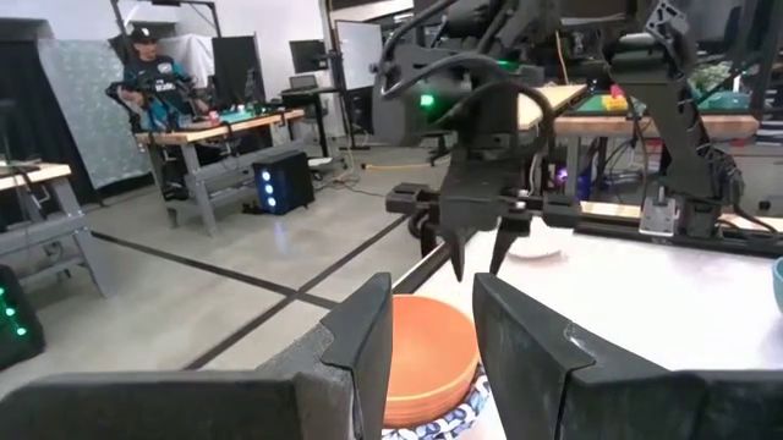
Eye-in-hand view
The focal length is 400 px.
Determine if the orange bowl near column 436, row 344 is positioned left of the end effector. no
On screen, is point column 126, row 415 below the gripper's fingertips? Yes.
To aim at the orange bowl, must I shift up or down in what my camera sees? That's a move down.
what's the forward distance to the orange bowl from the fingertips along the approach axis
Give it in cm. Approximately 25 cm.
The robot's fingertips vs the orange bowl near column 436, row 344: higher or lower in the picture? The robot's fingertips are higher in the picture.
